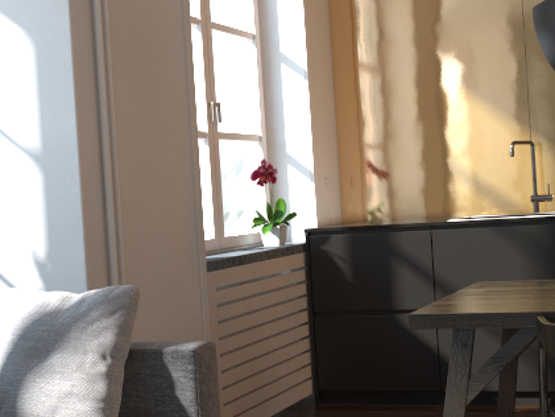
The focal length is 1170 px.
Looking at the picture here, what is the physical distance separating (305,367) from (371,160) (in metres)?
1.29

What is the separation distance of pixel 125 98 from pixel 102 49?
0.88ft

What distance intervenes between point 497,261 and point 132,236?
2.07 metres

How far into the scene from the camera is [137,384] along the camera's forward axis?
3.38 meters

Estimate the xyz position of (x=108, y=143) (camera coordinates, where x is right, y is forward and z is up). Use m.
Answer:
(-0.58, 3.99, 0.22)

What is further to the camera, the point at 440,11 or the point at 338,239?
the point at 440,11

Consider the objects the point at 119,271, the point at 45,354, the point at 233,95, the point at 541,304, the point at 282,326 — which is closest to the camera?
the point at 45,354

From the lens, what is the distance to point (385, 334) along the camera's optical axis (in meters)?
5.74

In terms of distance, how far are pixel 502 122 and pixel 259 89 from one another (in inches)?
51.4

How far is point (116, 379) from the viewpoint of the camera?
3.27m

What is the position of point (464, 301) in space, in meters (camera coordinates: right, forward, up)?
(0.62, 3.86, -0.31)

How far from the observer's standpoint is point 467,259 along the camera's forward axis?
5590 millimetres

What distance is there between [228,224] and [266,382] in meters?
14.0

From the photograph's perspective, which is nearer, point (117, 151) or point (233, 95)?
point (117, 151)

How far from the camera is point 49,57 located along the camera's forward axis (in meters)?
3.90

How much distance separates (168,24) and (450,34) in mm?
2200

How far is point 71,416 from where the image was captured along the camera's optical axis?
320 centimetres

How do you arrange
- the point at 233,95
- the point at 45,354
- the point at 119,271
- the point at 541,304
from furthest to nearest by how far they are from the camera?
the point at 233,95, the point at 119,271, the point at 541,304, the point at 45,354

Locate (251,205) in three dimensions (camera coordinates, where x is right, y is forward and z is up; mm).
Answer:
(-555, 24353, 69)

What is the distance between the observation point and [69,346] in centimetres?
330

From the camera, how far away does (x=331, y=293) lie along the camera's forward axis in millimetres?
5833

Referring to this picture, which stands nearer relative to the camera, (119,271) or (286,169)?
(119,271)

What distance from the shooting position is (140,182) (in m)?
4.28
